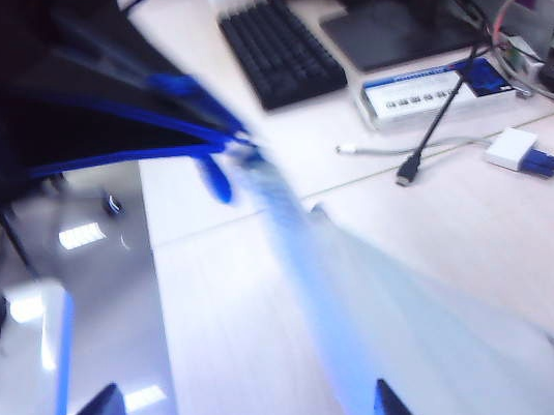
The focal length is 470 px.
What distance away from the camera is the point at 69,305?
0.51 m

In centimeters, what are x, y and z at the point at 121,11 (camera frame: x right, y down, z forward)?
(-4.9, -6.1, 15.0)

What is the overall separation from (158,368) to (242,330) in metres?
0.08

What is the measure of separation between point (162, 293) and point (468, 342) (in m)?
0.30

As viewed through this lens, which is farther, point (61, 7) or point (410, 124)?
point (410, 124)

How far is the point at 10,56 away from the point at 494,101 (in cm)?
61.3

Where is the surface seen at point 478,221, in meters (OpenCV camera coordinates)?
(0.214, 0.015, 0.493)

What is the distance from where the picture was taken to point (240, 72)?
32.30 inches

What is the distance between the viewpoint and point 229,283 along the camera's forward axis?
490 mm

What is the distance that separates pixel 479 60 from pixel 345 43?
0.773 ft

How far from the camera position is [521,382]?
0.37 m

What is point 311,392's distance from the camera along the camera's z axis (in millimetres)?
392

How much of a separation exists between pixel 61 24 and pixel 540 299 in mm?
428

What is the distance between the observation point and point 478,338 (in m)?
0.40

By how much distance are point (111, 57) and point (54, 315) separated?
1.430 ft

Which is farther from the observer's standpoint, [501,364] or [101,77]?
[501,364]

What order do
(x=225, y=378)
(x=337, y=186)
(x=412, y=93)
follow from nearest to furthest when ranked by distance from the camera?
(x=225, y=378), (x=337, y=186), (x=412, y=93)

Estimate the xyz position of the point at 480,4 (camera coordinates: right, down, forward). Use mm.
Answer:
(332, -330, 754)

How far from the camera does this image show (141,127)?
14.8 cm

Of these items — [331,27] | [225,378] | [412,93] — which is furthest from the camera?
[331,27]

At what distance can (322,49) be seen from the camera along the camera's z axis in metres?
0.75

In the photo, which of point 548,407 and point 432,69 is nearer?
point 548,407

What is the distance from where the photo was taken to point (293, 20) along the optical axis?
0.85 m
